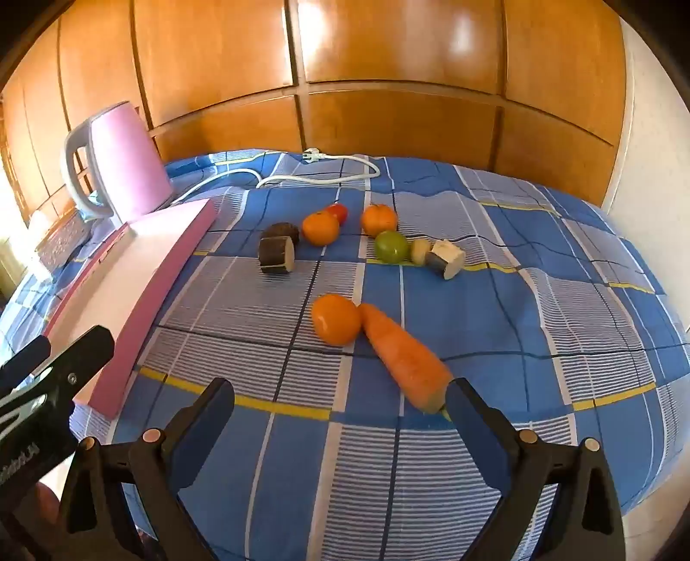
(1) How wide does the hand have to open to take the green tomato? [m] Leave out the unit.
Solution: 0.032
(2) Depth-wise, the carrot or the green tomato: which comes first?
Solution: carrot
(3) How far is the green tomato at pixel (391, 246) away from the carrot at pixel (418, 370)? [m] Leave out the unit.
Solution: 0.130
